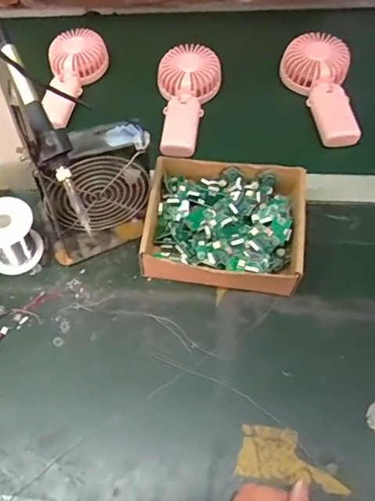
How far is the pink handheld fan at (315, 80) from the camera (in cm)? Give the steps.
Edge pixels: (310, 32), (326, 147)
Actual size ~ 15.6 cm
Size in pixels = sqrt((326 - 310)**2 + (147 - 32)**2) = 116 px
Focal length ~ 480 px
Distance = focal length * actual size / size in pixels = 480 * 15.6 / 116 = 64.6 cm
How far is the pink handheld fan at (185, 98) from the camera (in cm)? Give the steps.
Edge pixels: (187, 44), (187, 157)
Actual size ~ 15.8 cm
Size in pixels = 157 - 44 = 113 px
Distance = focal length * actual size / size in pixels = 480 * 15.8 / 113 = 67.1 cm
